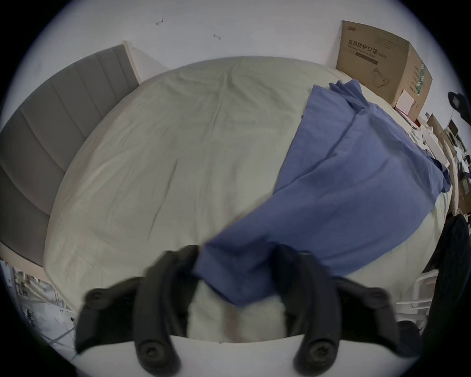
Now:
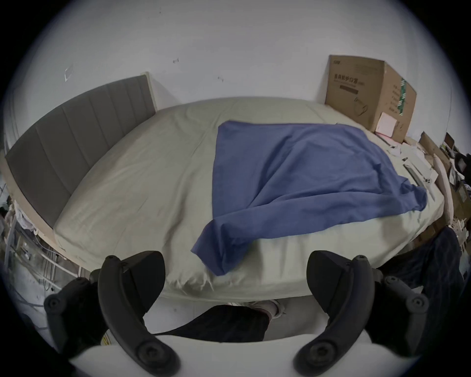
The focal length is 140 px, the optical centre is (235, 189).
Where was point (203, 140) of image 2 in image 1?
[223, 104]
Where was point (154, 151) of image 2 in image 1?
[142, 130]
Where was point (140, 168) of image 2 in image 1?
[122, 164]
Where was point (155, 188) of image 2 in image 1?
[157, 208]
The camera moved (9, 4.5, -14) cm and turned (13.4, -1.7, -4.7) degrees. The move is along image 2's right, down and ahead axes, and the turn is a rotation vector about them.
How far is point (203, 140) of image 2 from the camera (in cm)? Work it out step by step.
Same point in image 1: (223, 104)
Lens distortion: too large to triangulate
Depth by eye ≈ 39.1 cm
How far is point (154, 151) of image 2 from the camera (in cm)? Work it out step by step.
Same point in image 1: (142, 130)
Lens distortion: too large to triangulate
Depth by eye ≈ 37.9 cm
